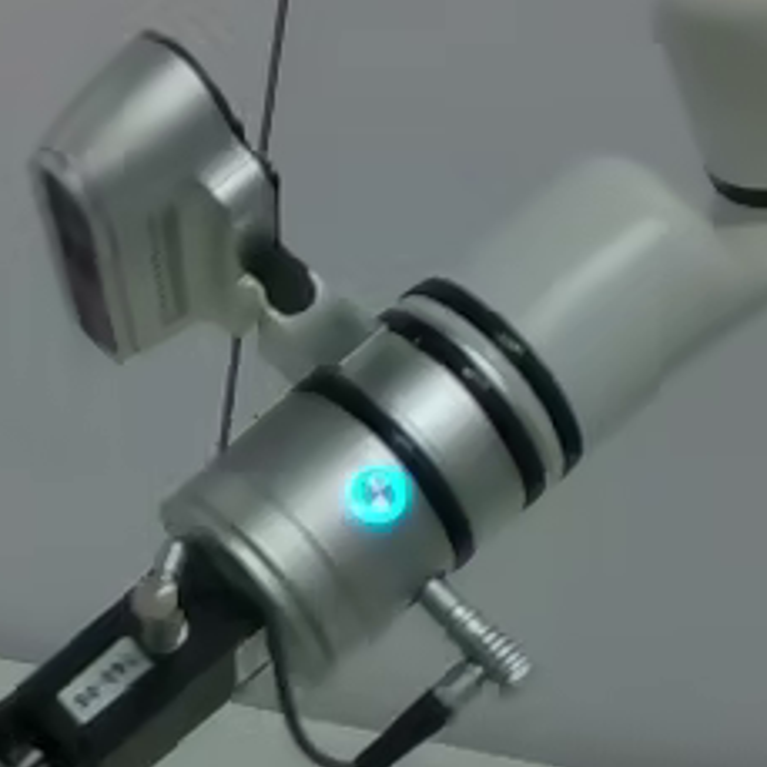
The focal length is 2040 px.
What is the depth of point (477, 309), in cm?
49.2
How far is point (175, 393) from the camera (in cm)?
88.3
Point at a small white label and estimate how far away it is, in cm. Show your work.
Pixel: (118, 668)
Endpoints: (72, 711), (139, 651)
Size in pixels = sqrt((139 - 72)**2 + (711 - 651)**2) = 90 px
Actual size ~ 2.1 cm
Depth = focal length * actual size / size in pixels = 2040 * 2.1 / 90 = 47.6 cm
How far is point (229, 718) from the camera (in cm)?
87.2
